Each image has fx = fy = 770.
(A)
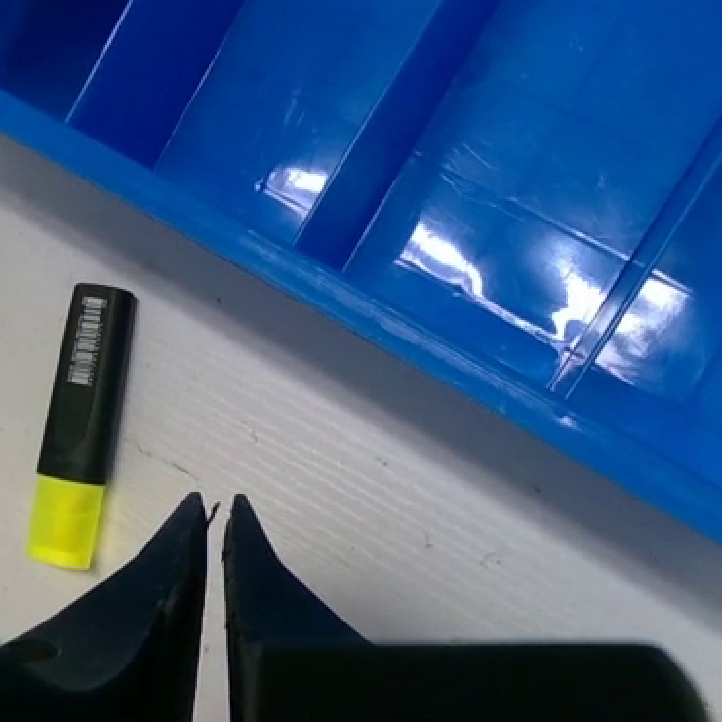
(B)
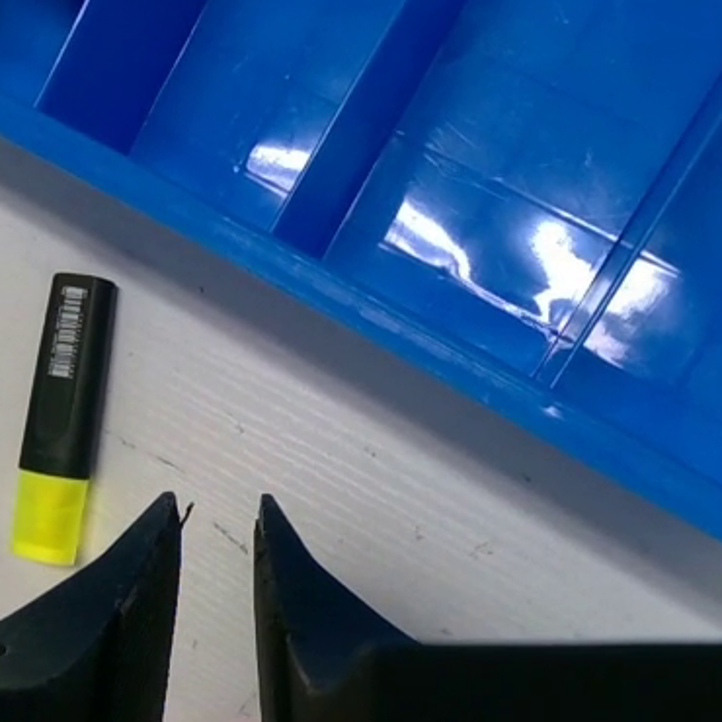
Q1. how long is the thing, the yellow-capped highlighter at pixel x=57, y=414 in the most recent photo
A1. 0.105m

